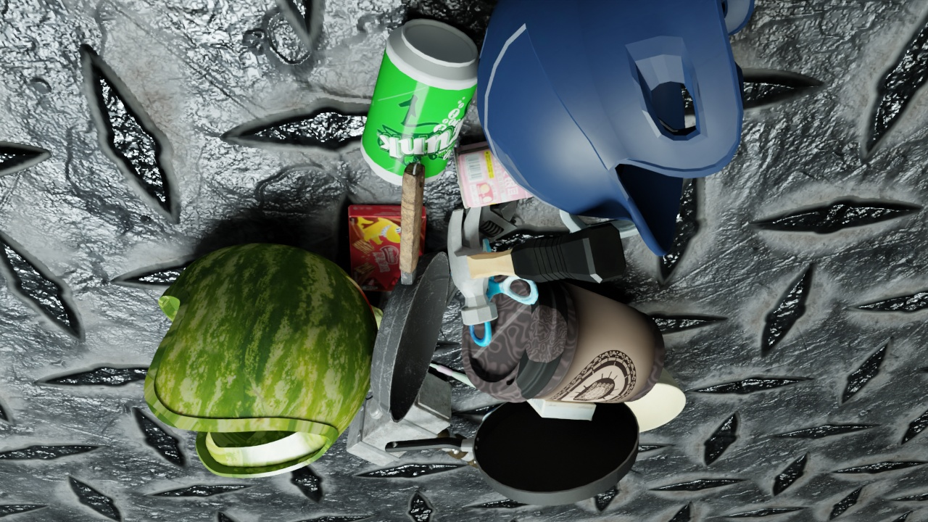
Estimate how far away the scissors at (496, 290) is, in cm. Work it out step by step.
Edges: (487, 238), (486, 346)
Physical span across the line of sight ~ 12.9 cm
Span in the image = sqrt((487 - 486)**2 + (346 - 238)**2) = 108 px
Focal length ~ 670 px
Distance = focal length * physical span / span in the image = 670 * 12.9 / 108 = 80.0 cm
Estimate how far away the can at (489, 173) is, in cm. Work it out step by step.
Edges: (464, 207), (531, 194)
Physical span across the line of sight ~ 7.2 cm
Span in the image = sqrt((531 - 464)**2 + (207 - 194)**2) = 68 px
Distance = focal length * physical span / span in the image = 670 * 7.2 / 68 = 70.9 cm
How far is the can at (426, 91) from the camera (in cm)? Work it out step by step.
Edges: (441, 21), (399, 185)
Physical span across the line of sight ~ 15.7 cm
Span in the image = sqrt((441 - 399)**2 + (185 - 21)**2) = 169 px
Distance = focal length * physical span / span in the image = 670 * 15.7 / 169 = 62.2 cm
